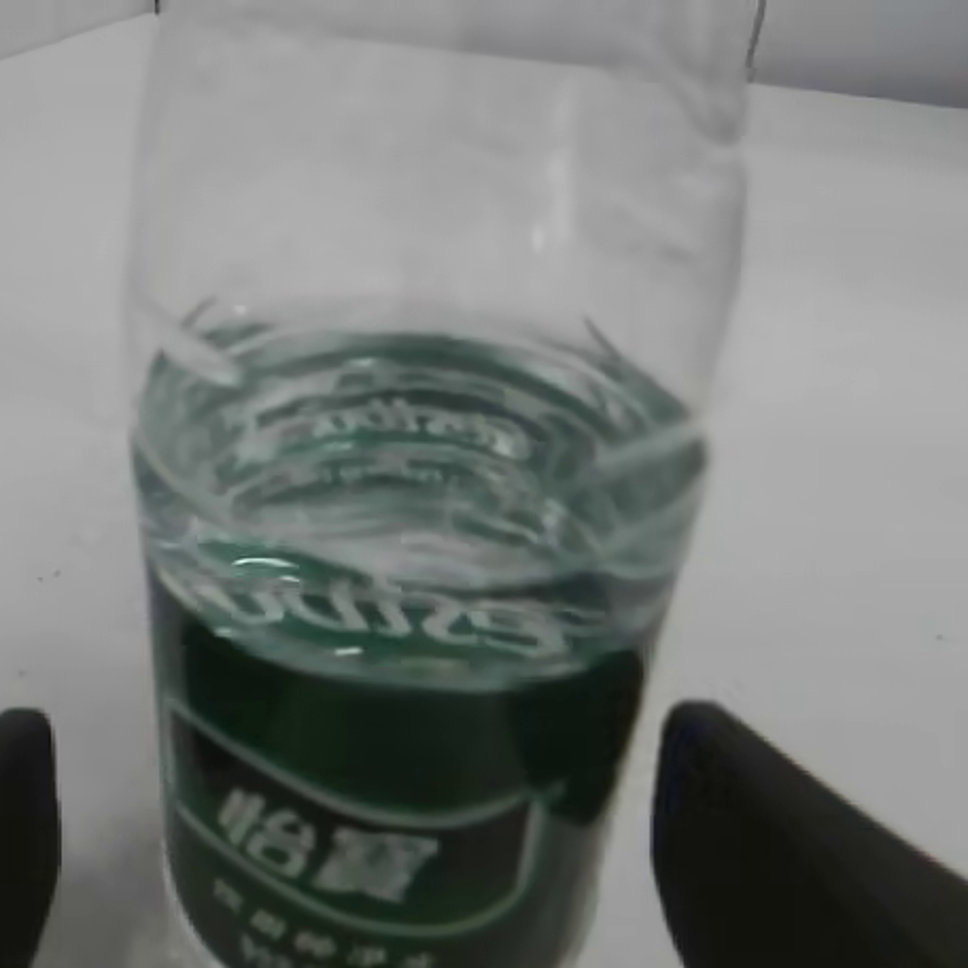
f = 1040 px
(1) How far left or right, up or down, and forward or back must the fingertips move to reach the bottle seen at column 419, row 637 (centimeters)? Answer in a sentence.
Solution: The fingertips will meet the bottle seen at column 419, row 637 after a gripper-frame move of 0.5 cm right, 2.9 cm up and 1.7 cm back.
